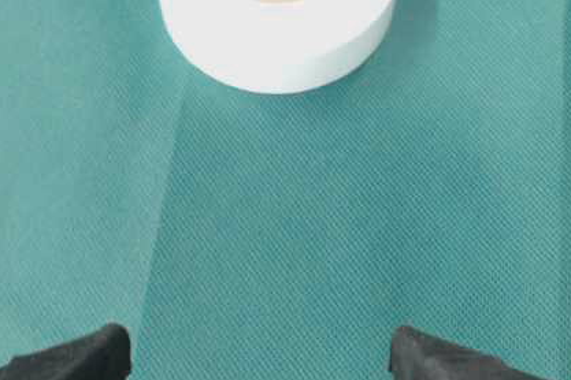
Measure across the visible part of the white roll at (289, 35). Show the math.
Actual size ≈ 6.6 cm
Endpoints: (170, 35), (384, 35)
Size in pixels = 384 − 170 = 214 px
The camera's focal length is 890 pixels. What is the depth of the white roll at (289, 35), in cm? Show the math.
Distance from the camera = focal length × actual size ÷ size in pixels = 890 × 6.6 ÷ 214 = 27.4 cm
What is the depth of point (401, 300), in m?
0.26
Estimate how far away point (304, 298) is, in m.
0.26
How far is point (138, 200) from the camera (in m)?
0.27
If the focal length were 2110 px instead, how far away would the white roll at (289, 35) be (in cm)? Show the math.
Distance from the camera = focal length × actual size ÷ size in pixels = 2110 × 6.6 ÷ 214 = 65.1 cm
